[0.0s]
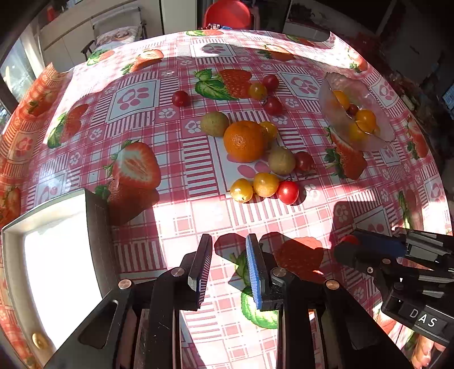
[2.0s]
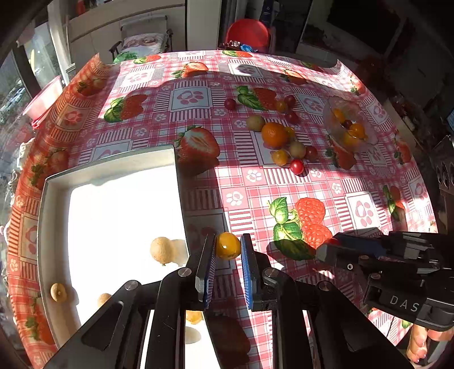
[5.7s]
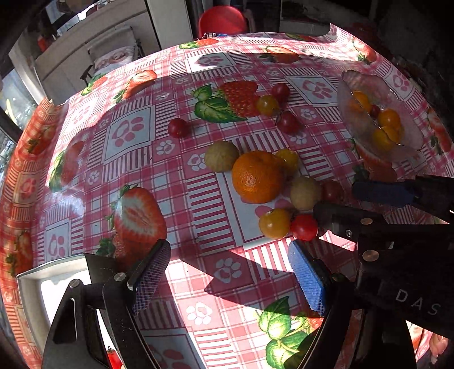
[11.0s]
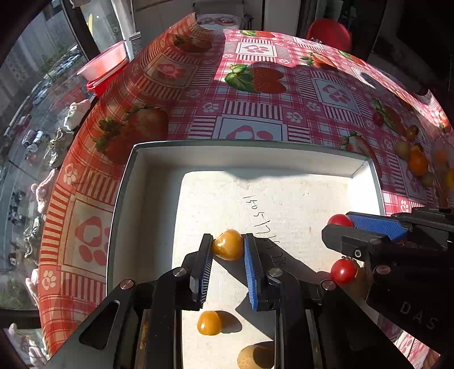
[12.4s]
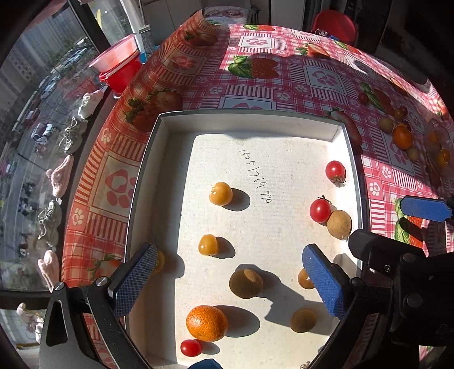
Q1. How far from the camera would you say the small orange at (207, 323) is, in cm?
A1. approx. 11.1 centimetres

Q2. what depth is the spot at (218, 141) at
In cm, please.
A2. approx. 19.2 centimetres

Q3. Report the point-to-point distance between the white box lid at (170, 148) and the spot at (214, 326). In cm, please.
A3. approx. 19.0 centimetres

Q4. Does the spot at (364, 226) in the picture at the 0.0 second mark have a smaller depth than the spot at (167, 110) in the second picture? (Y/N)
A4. Y

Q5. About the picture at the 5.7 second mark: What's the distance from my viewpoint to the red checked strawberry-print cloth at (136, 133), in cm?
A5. approx. 17.2 centimetres

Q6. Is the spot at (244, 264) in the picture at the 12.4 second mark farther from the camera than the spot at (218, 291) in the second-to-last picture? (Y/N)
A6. Y

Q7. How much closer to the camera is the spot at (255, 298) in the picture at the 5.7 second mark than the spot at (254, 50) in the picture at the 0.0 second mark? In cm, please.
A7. 14.3 centimetres

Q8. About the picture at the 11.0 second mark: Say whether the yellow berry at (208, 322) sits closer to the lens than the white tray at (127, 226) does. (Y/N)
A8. Y

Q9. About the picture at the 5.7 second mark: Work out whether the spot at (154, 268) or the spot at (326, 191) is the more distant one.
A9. the spot at (326, 191)

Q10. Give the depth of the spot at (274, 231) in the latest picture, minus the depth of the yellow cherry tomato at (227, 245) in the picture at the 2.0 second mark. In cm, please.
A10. 4.5 centimetres

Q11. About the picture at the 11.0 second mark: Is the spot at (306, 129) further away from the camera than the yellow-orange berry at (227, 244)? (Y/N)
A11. Y

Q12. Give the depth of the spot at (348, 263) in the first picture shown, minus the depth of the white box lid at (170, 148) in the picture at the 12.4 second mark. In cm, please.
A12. -8.8 centimetres

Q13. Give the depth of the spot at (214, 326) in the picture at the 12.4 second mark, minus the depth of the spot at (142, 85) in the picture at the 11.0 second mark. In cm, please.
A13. -6.6 centimetres

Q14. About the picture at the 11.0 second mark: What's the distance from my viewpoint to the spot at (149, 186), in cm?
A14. approx. 14.7 centimetres

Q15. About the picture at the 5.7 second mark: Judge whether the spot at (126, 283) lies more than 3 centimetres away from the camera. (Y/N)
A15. Y

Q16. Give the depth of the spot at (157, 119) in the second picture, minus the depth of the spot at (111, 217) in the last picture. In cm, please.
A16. 8.1 centimetres

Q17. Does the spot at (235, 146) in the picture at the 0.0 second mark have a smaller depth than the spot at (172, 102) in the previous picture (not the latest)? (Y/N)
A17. Y

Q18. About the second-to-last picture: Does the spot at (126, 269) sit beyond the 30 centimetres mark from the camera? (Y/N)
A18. N

